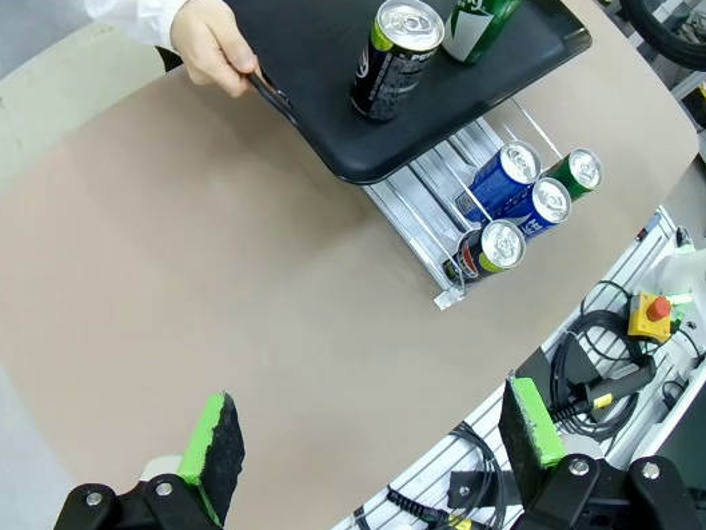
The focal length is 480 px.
Is distance camera to the tray @ (308, 19) smaller than 30 cm?
no

Find the distance between point (7, 475) and the camera. (in cm) No need to be exact.
114 cm

I need the actual distance from point (7, 475) to the tray @ (308, 19), not the on-screen one. (in cm) No need to be exact.
154 cm

So which is further, point (379, 362) or point (346, 132)?
point (379, 362)

Estimate how far from the lens point (399, 51) is. (in cm) No need to be exact.
37 cm

